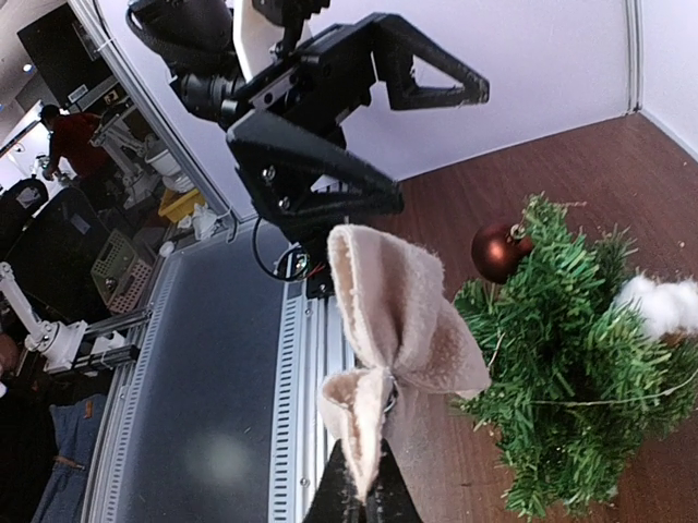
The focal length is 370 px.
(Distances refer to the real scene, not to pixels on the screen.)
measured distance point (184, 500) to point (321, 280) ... 42.9cm
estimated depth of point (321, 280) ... 62.2cm
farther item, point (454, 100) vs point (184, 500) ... Point (184, 500)
